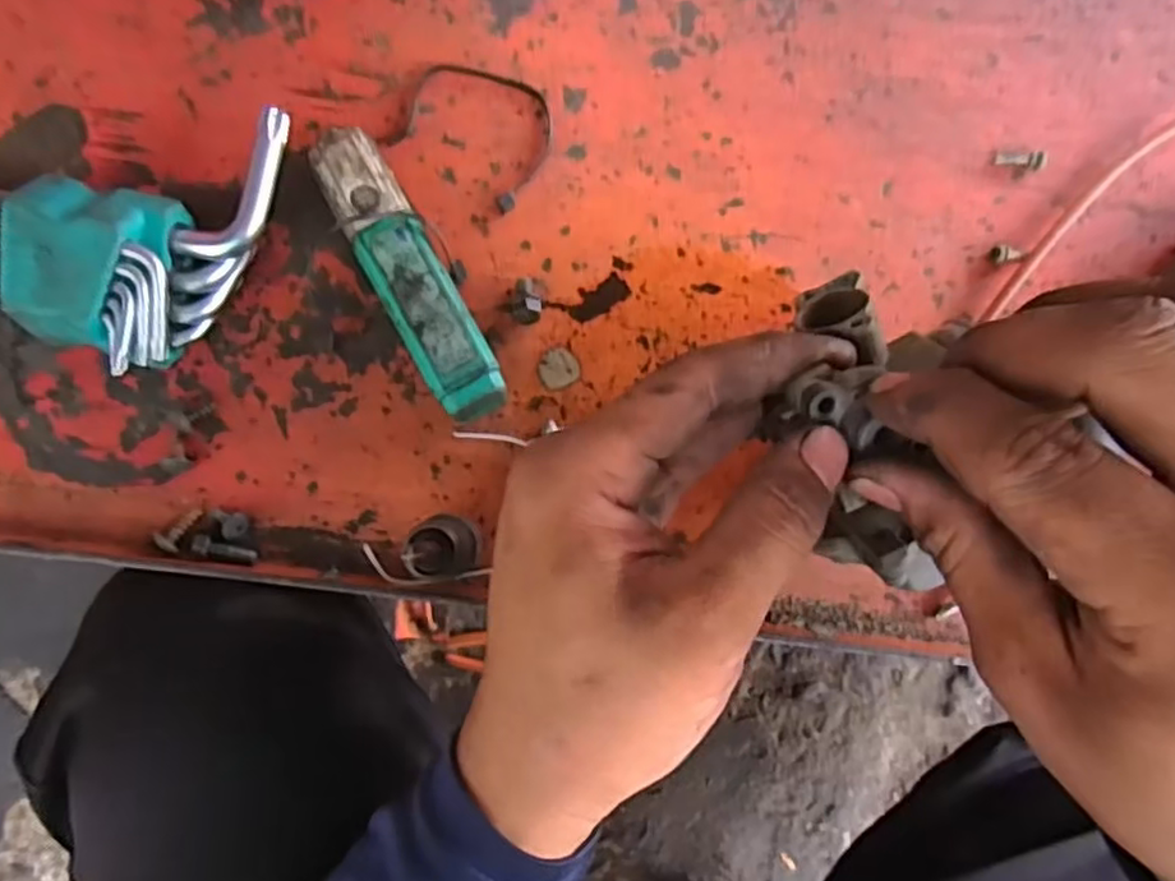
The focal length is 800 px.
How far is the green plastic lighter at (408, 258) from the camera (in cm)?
27.5
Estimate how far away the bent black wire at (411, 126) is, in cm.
28.1
